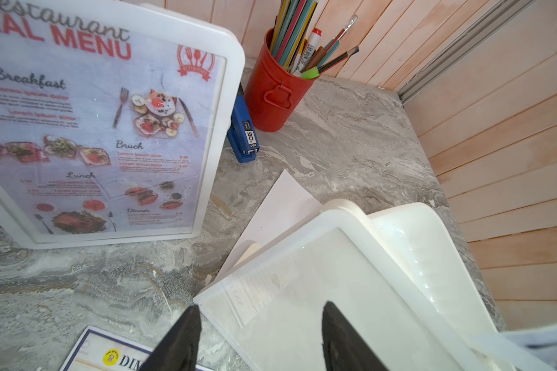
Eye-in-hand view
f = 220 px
Sideways adjustment for the special menu sheet @ (87,102), in m?

0.099 meters to the left

How far do the arm's fingertips sit from the red pencil cup, in m?

0.277 meters

How far must the end effector move forward until its tips are level with the special menu sheet @ (87,102), in m?

0.069 meters

In the wrist camera, up or down from the end effector centerline, how far is the special menu sheet @ (87,102), in m?

0.074 meters up

